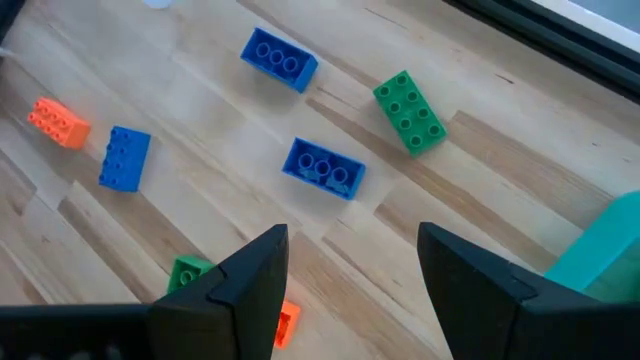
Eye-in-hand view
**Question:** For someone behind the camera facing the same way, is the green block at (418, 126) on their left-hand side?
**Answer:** No

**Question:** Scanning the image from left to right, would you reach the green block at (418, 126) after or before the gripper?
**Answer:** After

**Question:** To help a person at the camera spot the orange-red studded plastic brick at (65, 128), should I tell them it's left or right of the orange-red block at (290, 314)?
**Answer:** Left

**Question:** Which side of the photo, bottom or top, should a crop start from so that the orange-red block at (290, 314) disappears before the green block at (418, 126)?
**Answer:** Bottom

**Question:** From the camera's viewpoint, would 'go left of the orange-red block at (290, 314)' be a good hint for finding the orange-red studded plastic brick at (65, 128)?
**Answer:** Yes

